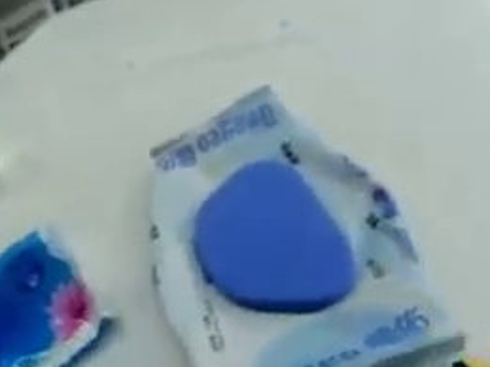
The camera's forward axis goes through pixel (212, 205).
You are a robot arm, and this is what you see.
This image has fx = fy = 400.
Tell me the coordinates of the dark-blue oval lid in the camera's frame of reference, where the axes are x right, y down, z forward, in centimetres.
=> (3.2, 3.0, 19.4)
